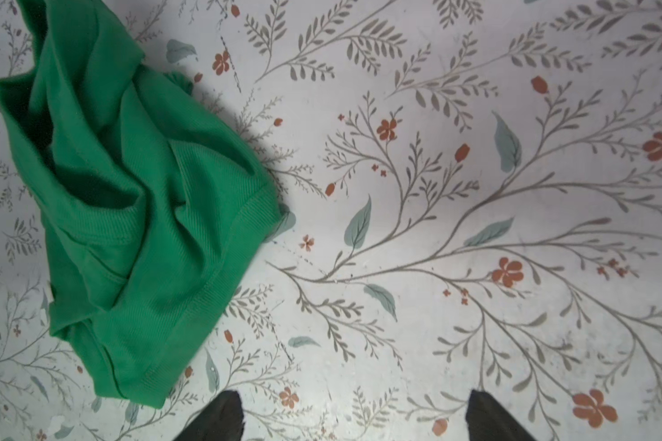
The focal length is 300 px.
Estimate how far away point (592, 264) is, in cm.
15.7
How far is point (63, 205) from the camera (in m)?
0.194
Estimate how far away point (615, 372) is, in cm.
15.4
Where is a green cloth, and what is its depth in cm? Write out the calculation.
Pixel: (153, 189)
Edges: (39, 206), (254, 156)
Span in the image = √((254 - 39)² + (206 - 156)²) = 221 px
Physical span ≈ 14.9 cm
Depth = focal length · physical span / span in the image = 300 · 14.9 / 221 = 20.2 cm
